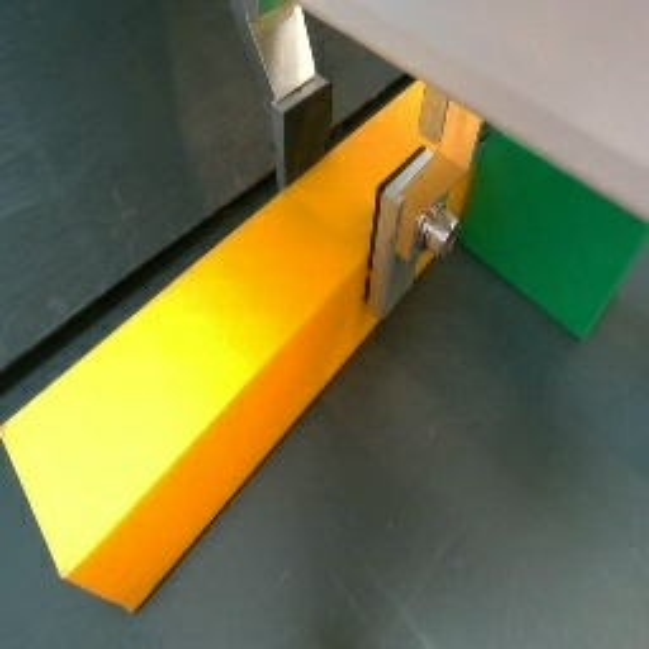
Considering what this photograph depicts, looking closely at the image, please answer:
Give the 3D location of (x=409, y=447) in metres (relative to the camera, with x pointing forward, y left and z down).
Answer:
(0.136, -0.032, 0.031)

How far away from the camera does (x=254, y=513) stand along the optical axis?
0.126 m

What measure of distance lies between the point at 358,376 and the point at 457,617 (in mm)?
66

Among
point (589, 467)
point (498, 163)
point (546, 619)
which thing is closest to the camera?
point (546, 619)

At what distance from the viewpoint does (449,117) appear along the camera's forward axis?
0.390 feet

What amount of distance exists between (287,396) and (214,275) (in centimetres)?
4.0

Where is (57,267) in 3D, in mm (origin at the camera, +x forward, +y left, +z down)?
(154, 102, -18)

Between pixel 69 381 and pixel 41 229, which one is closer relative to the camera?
pixel 69 381

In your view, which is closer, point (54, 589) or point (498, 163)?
point (54, 589)

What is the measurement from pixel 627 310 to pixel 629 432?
0.149 ft

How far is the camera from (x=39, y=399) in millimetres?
111

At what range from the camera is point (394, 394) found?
146 millimetres

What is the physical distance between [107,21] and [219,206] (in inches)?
2.77

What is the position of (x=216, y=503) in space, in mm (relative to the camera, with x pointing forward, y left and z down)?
(129, 33, 43)

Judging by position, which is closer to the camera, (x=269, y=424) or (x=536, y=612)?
(x=536, y=612)

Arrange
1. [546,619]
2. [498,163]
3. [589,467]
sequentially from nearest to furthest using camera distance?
[546,619] → [589,467] → [498,163]

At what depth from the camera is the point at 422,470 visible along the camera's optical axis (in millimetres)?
132

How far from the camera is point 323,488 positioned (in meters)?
0.130

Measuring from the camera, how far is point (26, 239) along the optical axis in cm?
15.0

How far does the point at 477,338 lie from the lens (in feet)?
0.514

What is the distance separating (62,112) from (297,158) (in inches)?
3.69

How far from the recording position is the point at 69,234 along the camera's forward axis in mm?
156
